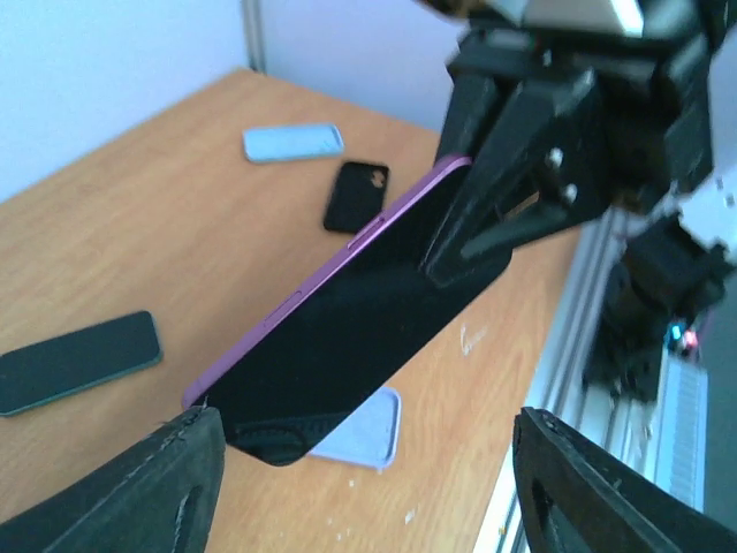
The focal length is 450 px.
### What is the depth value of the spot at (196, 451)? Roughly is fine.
~3 in

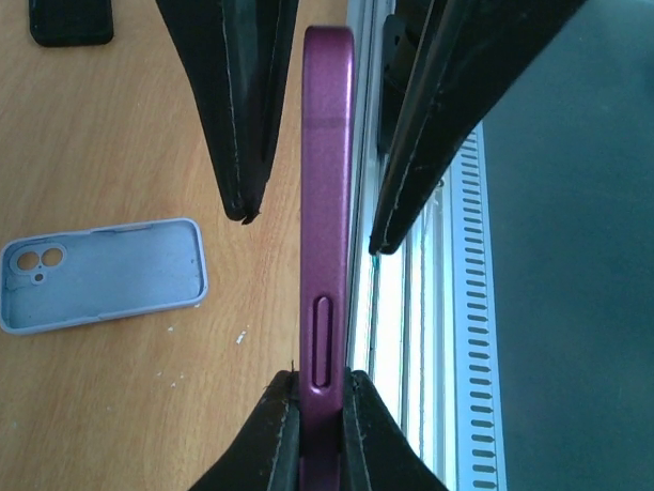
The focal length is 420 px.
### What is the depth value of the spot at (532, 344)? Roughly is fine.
~15 in

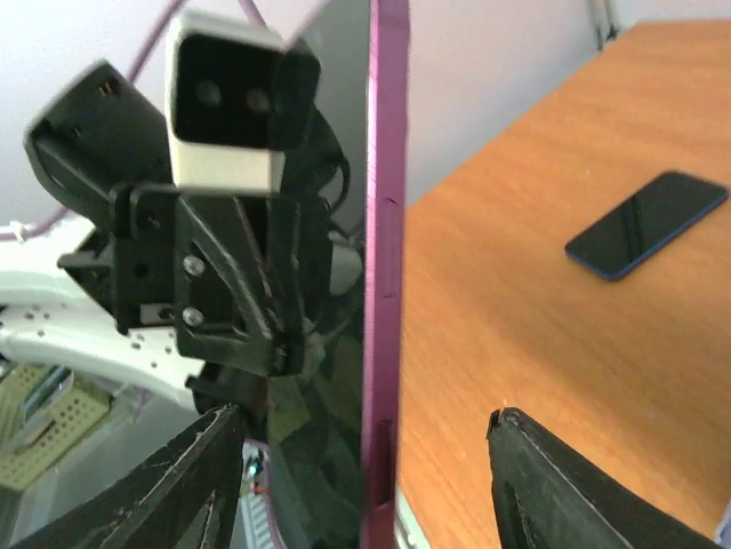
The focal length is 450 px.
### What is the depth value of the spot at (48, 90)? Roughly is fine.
~21 in

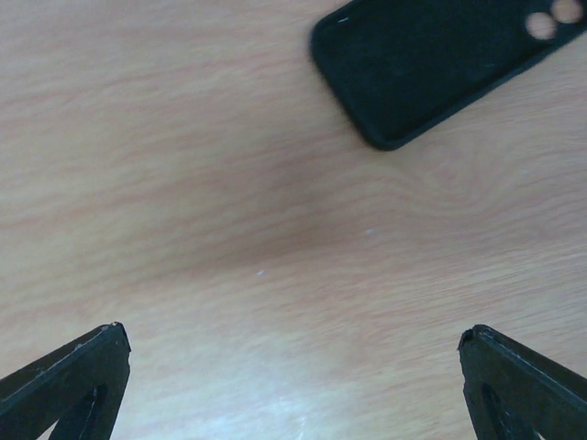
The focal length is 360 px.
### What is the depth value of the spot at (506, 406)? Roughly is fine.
~3 in

